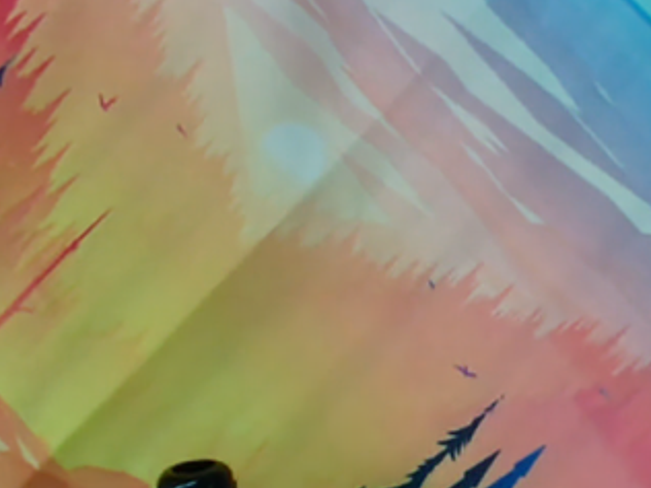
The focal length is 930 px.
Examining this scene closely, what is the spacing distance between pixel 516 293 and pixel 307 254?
7.7 centimetres

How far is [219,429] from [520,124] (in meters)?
0.16

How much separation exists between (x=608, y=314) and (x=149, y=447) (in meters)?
0.18

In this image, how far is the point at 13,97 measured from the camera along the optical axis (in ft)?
1.13

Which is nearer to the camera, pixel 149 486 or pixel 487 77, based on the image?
pixel 487 77

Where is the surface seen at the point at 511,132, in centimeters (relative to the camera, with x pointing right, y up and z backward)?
(6.6, 3.9, -32.8)

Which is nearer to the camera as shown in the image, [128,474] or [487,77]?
[487,77]

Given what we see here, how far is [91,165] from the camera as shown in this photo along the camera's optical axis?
0.34 meters

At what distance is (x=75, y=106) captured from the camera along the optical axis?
13.49 inches

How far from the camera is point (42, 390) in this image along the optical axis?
35.2 cm

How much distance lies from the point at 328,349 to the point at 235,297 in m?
0.04

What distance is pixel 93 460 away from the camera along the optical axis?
13.89 inches

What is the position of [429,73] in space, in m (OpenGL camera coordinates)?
(0.037, 0.060, -0.329)

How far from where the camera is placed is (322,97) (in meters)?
0.33

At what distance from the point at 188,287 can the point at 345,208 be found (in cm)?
6.4

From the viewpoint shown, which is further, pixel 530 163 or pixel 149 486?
pixel 149 486

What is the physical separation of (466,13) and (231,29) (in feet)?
0.27

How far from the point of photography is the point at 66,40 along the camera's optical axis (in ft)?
1.12

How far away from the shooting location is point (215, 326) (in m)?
0.34

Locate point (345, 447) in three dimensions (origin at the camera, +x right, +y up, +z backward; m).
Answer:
(0.007, -0.076, -0.344)

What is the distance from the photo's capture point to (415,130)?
1.087 feet
